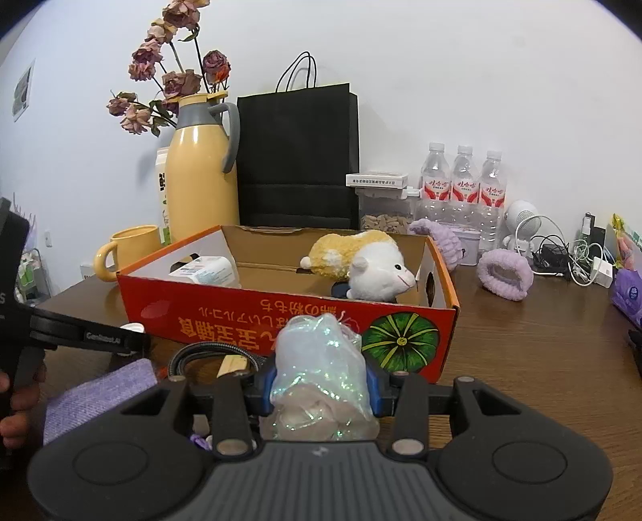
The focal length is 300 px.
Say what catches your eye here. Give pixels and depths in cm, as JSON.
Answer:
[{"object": "shiny plastic bag", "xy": [321, 373], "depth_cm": 10.3}]

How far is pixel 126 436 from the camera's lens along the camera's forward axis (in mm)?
50

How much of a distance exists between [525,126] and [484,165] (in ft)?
0.491

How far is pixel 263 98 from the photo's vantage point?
50.6cm

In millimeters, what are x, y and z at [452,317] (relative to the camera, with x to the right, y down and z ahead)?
(91, 19, 192)

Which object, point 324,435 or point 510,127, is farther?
point 510,127

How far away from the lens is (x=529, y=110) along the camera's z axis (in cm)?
44.2

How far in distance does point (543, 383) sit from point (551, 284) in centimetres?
31.1

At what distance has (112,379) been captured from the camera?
0.499 feet

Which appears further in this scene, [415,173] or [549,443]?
[415,173]

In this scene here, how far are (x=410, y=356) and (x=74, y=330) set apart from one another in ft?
0.771

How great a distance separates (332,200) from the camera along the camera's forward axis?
21.18 inches

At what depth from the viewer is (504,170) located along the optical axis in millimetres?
497

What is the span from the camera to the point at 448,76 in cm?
47.0

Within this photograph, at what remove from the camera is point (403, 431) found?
0.204 feet

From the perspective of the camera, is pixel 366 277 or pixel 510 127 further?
pixel 510 127

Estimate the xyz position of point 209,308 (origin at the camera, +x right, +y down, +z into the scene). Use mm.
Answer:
(-94, 16, 238)

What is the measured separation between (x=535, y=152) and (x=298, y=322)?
0.668m
